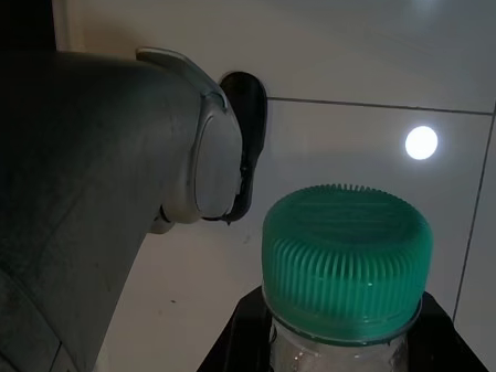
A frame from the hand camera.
For my lab report, what is the width of the green ribbed cap? Measure in millimetres. Format: JSON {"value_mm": 28}
